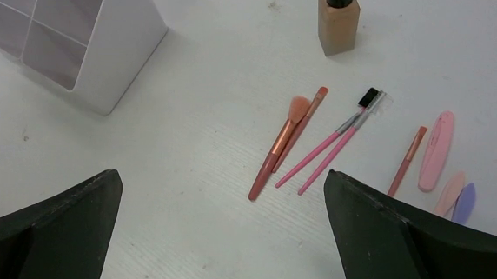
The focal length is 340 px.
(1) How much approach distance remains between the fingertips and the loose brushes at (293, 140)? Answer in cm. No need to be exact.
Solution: 14 cm along the approach axis.
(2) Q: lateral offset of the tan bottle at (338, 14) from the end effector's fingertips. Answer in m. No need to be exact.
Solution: 0.11 m right, roughly.
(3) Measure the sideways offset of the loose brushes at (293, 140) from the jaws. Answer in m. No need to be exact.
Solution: 0.07 m right to line up with the loose brushes at (293, 140).
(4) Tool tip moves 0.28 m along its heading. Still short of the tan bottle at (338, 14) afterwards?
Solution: No
